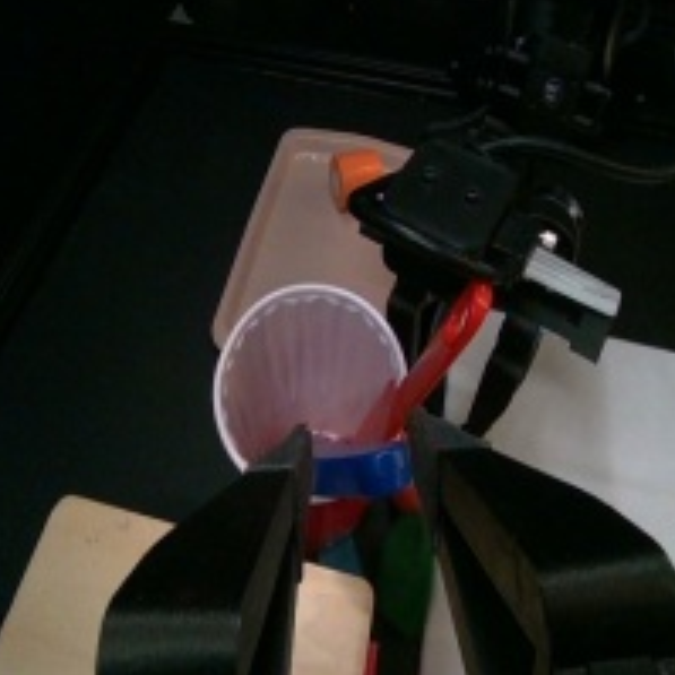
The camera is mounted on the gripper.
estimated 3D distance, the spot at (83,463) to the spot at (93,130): 26 centimeters
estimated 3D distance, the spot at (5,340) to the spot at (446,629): 37 centimeters
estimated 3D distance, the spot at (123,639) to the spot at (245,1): 67 centimeters
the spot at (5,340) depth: 42 centimeters
